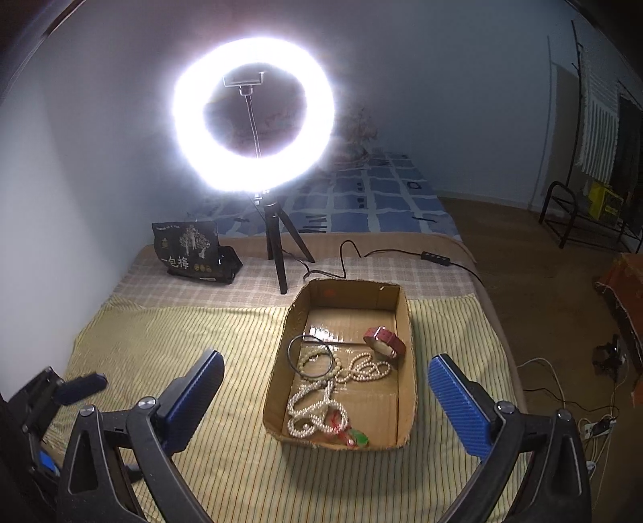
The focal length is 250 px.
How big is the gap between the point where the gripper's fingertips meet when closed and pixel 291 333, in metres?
0.244

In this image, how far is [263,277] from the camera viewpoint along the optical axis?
540 mm

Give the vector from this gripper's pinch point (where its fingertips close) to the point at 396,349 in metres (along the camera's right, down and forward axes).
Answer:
(0.098, 0.059, 0.193)

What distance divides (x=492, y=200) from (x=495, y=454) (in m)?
2.049

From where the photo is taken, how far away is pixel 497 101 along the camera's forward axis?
3.346 feet

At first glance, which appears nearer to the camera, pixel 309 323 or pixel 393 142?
pixel 309 323

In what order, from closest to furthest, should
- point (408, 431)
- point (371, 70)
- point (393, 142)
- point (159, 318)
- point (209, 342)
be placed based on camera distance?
1. point (408, 431)
2. point (209, 342)
3. point (159, 318)
4. point (371, 70)
5. point (393, 142)

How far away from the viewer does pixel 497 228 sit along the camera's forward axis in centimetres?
126.0

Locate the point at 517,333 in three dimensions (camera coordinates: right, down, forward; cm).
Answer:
(74.1, 20.6, 71.9)

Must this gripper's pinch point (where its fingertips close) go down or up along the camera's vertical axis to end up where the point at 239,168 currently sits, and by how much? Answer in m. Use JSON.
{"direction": "up", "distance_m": 0.232}

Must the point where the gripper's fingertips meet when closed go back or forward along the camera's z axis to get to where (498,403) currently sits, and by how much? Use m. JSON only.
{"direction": "back", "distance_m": 0.065}

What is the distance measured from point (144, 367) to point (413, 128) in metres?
1.759

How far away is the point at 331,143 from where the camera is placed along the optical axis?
101.9cm

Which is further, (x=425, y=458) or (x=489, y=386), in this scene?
(x=489, y=386)

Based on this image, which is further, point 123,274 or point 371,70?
point 371,70

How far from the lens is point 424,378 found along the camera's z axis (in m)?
0.328

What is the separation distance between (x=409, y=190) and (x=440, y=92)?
0.936 meters

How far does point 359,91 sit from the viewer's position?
3.909 feet

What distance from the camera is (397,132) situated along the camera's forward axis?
4.427 ft

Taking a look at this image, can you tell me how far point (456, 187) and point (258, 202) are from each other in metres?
1.635

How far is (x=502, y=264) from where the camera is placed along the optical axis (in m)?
1.016

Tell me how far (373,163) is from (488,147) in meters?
0.950

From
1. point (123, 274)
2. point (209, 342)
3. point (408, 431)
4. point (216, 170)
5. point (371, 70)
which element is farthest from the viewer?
point (371, 70)

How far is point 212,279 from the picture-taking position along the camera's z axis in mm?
530

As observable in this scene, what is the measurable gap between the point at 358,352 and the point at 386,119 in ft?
4.947

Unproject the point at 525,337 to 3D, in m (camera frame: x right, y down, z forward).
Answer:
(0.776, 0.220, 0.698)

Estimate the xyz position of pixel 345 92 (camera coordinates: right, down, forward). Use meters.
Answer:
(0.131, -1.143, 1.184)
